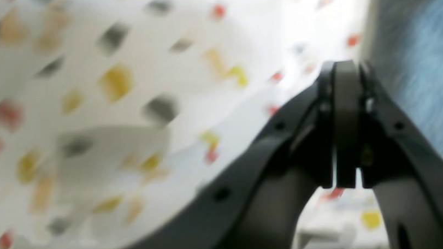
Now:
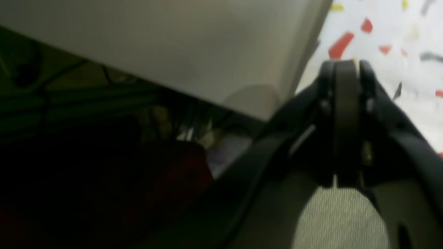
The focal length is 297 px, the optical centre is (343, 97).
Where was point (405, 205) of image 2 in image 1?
on the gripper
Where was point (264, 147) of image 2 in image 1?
on the gripper
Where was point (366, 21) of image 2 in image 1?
out of view
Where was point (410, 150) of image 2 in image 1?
on the gripper
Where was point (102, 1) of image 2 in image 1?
out of view
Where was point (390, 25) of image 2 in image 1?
out of view
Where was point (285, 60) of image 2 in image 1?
out of view
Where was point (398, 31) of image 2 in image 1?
out of view
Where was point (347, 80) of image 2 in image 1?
on the gripper
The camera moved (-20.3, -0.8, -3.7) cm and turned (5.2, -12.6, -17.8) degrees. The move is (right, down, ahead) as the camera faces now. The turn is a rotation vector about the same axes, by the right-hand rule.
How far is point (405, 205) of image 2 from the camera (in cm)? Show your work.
Match in image 1: it moves with the camera, so can't triangulate
Depth by eye ≈ 7.7 cm
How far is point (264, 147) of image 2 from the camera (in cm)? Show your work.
Match in image 1: it moves with the camera, so can't triangulate
Depth by eye ≈ 7.8 cm
